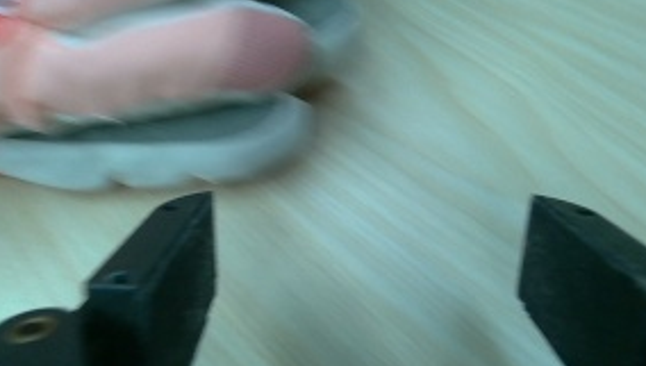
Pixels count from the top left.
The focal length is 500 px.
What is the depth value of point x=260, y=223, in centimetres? Somewhere near 13.8cm.
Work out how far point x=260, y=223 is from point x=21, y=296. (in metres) Looks like 0.067m.
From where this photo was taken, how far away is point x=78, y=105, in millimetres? About 126mm from the camera.
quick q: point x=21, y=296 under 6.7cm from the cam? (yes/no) no
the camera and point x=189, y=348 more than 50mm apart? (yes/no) yes
